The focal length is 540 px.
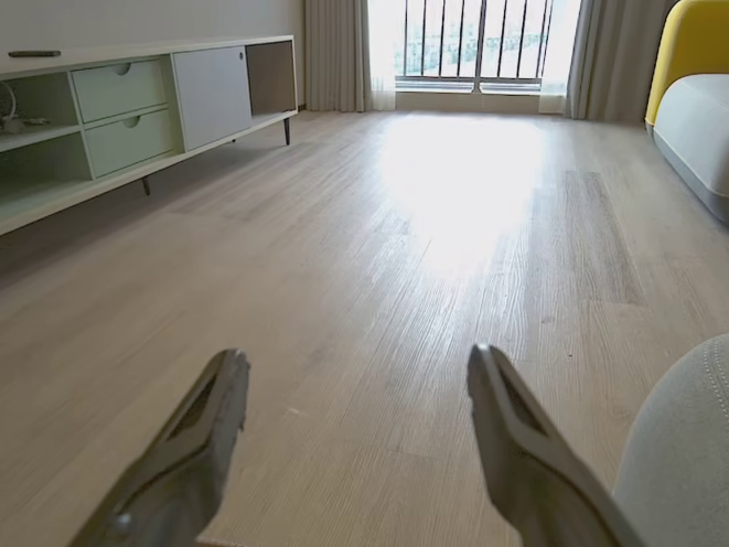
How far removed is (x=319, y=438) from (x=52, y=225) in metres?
1.360

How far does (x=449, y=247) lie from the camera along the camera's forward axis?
1.546 meters

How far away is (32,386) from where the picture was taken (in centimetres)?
98.5

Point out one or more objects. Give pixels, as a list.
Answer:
- long low TV cabinet [23,145]

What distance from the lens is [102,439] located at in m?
0.855

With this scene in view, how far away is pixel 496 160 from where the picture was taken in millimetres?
2415

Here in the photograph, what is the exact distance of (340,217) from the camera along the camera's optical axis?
5.806 feet

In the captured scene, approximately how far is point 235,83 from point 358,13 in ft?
5.202

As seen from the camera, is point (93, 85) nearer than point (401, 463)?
No

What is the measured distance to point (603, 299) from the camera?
1.260 meters

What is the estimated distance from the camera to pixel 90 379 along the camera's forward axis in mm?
1001

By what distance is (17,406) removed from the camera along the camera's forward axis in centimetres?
93.2

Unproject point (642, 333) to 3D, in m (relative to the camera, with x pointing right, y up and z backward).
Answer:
(0.562, -0.123, -1.123)

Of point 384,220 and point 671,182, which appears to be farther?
point 671,182

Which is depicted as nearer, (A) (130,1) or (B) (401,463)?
(B) (401,463)

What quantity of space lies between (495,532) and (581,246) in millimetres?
1020

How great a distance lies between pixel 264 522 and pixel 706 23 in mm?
2664

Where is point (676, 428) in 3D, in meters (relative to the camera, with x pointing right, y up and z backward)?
(0.253, -0.126, -0.449)
